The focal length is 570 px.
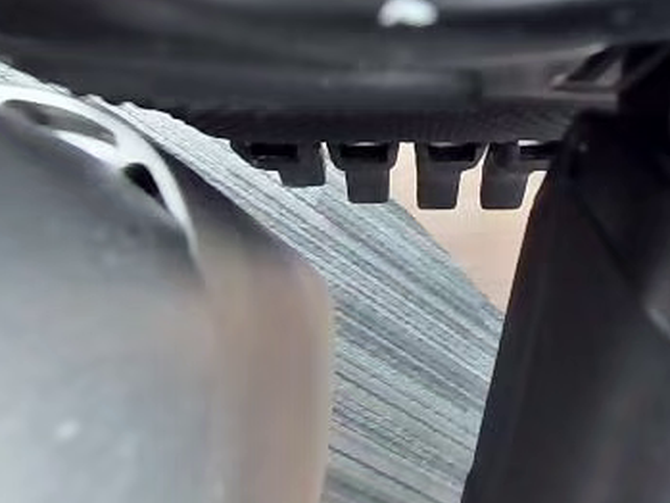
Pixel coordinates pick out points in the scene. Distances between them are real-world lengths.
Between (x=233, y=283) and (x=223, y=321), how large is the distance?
17mm

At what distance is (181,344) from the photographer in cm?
10.2

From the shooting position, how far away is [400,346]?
0.611 meters

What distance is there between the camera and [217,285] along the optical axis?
9.0cm

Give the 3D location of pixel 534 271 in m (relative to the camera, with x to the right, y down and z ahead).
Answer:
(0.023, 0.003, 0.064)

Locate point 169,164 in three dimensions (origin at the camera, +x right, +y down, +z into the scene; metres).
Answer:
(-0.025, -0.014, 0.094)

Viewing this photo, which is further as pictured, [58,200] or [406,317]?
[406,317]

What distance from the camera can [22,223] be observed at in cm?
6.6

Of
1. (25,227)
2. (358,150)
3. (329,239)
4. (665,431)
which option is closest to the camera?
(665,431)

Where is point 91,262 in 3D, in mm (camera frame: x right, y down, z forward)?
(-28, 1, 71)

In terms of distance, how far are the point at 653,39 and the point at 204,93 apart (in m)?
0.044

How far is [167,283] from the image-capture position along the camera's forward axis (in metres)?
0.079

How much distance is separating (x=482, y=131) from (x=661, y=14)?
3.4 centimetres

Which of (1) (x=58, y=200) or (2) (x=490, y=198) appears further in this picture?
(2) (x=490, y=198)

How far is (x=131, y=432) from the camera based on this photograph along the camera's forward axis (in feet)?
0.286

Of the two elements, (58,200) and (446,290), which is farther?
(446,290)

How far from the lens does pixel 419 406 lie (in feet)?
2.042

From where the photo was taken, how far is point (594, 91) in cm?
5.7

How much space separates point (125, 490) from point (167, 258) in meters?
0.031

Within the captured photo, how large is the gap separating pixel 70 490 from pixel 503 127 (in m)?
0.070

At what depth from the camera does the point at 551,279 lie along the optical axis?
2.31 inches

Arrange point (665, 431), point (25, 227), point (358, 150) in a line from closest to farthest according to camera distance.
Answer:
point (665, 431), point (25, 227), point (358, 150)
